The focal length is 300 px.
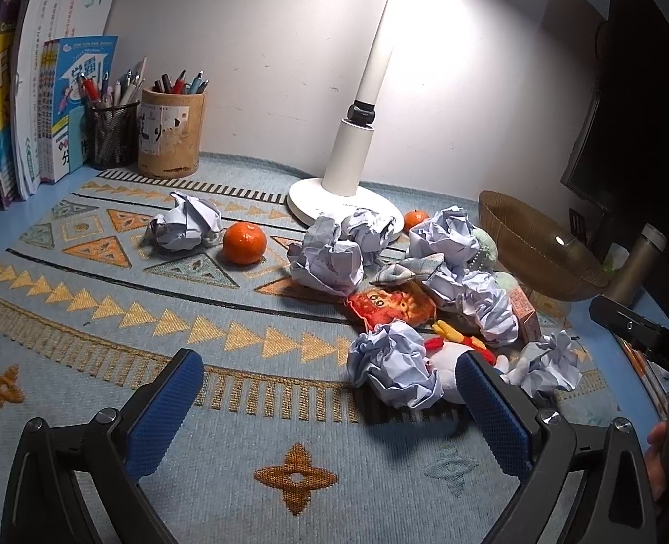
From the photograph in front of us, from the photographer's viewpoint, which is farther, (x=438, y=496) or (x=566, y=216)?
(x=566, y=216)

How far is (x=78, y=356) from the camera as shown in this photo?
0.141 metres

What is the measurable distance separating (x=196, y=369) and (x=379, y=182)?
0.441 metres

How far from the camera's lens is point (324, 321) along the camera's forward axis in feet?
0.783

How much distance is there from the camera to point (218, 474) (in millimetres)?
125

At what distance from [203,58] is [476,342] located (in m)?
0.497

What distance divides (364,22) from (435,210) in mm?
330

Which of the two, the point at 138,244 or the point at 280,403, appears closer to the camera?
the point at 280,403

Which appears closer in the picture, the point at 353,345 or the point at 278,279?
the point at 353,345

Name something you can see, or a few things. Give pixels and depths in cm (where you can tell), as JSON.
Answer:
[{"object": "mat", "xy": [84, 330], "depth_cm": 15.8}, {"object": "orange", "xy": [244, 242], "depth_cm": 24.9}, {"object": "paper ball", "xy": [395, 369], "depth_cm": 16.4}, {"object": "pen cup", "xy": [171, 135], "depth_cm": 32.2}, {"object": "books", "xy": [25, 97]}]

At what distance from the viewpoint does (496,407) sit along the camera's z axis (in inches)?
3.01

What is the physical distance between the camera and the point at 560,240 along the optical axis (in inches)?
18.38

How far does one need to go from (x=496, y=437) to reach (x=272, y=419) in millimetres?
129

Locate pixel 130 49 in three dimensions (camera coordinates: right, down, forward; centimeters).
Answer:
(-32.0, -34.8, 29.6)

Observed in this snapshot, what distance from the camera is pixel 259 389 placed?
0.574ft

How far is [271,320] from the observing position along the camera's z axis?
0.223 m

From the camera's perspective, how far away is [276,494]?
0.409ft

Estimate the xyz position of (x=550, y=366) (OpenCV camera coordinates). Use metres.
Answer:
(0.185, 0.082, 0.202)
